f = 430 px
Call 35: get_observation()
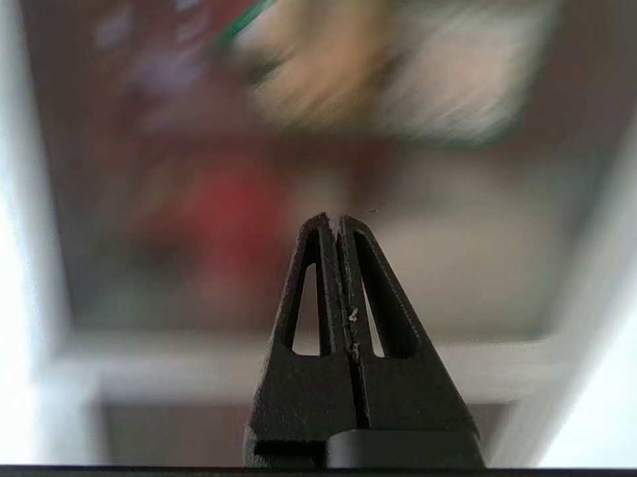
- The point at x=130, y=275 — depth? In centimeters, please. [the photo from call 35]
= 44
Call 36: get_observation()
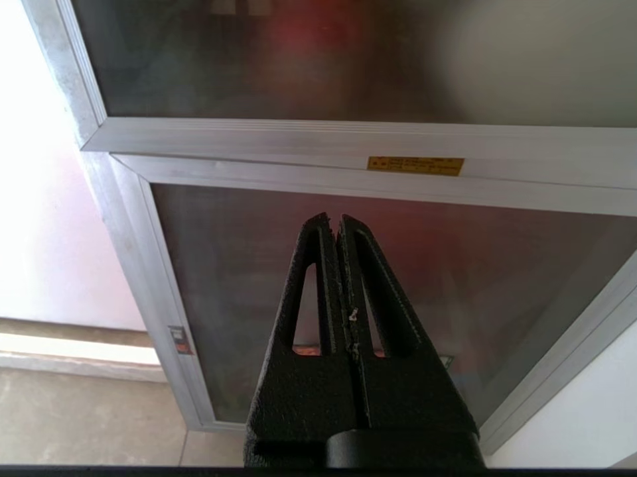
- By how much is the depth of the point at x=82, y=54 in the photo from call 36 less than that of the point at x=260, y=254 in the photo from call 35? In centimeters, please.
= 9
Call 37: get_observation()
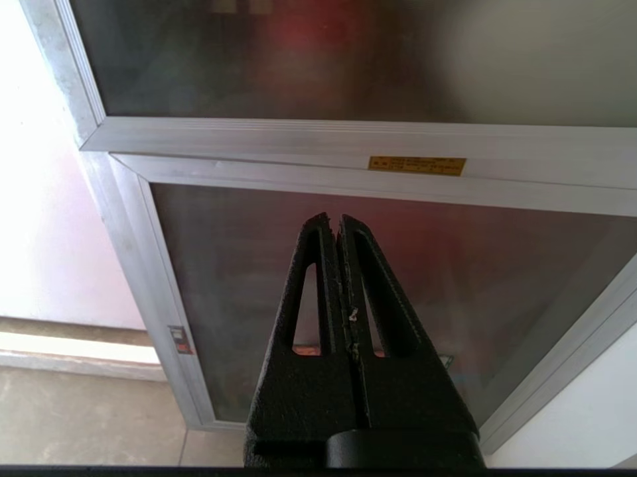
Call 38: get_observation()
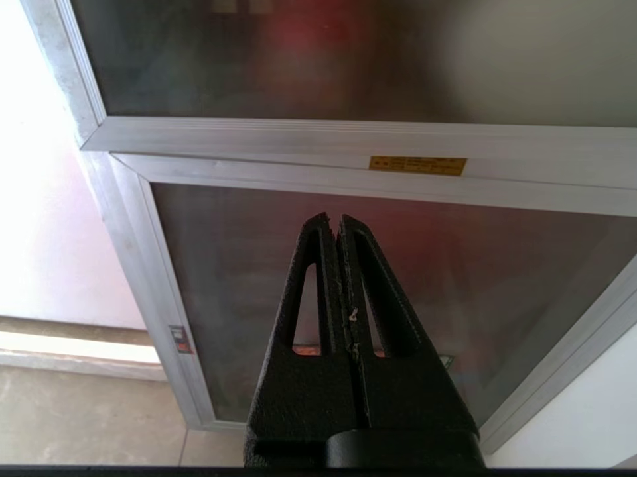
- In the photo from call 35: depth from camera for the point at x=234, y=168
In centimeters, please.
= 41
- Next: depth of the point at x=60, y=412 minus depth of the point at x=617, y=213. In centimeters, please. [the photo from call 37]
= 67
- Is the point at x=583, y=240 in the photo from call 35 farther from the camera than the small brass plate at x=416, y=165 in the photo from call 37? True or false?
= True.
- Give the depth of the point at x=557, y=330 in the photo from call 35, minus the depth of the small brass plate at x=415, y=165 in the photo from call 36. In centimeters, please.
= 10
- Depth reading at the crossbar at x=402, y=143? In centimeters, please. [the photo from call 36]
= 40
